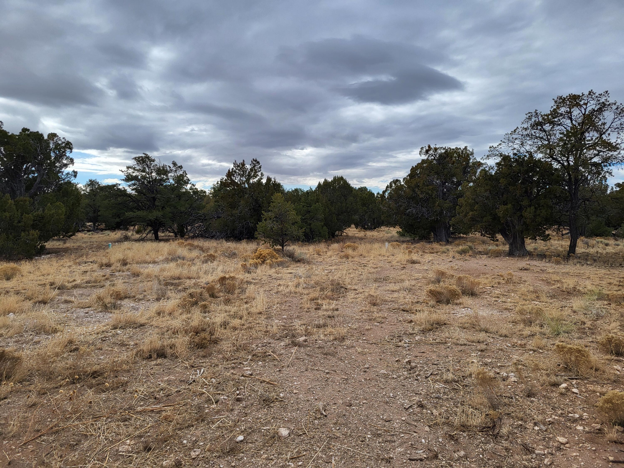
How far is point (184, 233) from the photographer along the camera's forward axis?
2845cm

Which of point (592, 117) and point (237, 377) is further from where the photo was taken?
point (592, 117)

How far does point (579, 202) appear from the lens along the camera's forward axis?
594 inches

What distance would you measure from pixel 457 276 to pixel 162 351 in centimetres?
811

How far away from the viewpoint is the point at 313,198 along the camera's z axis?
2550cm

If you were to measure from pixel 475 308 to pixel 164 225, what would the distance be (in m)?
25.4

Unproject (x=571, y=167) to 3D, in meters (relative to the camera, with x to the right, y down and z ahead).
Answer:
(11.78, -3.00, 14.63)

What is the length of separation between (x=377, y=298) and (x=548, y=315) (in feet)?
11.5

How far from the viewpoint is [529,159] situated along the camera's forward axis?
15.5 meters

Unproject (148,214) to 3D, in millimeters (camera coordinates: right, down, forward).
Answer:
(-12430, -1450, 24578)

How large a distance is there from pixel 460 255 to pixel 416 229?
8524 millimetres

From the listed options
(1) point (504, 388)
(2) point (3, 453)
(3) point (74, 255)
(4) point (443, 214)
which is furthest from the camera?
(4) point (443, 214)

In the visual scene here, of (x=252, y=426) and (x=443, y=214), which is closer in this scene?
(x=252, y=426)

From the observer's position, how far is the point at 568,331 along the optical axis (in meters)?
5.62

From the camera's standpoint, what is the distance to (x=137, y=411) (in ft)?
11.5

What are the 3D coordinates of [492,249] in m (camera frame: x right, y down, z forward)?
(10.38, 0.87, 18.61)

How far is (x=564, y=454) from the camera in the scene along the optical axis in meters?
2.80

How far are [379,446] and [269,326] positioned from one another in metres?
3.64

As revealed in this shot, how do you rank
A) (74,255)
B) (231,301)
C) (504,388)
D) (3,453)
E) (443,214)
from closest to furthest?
(3,453) → (504,388) → (231,301) → (74,255) → (443,214)

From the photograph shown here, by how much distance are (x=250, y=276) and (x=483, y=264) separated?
974 cm

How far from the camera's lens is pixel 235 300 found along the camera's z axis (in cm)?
816

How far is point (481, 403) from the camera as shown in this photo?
352cm

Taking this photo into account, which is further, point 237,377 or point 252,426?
point 237,377
